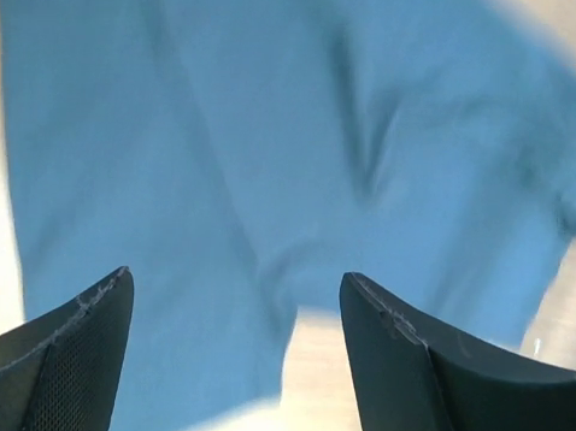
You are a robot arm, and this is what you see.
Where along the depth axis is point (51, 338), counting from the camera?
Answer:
About 8.5cm.
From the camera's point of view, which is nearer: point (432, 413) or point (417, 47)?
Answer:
Point (432, 413).
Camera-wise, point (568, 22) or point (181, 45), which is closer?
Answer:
Point (181, 45).
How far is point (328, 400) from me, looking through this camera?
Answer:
About 48.1cm.
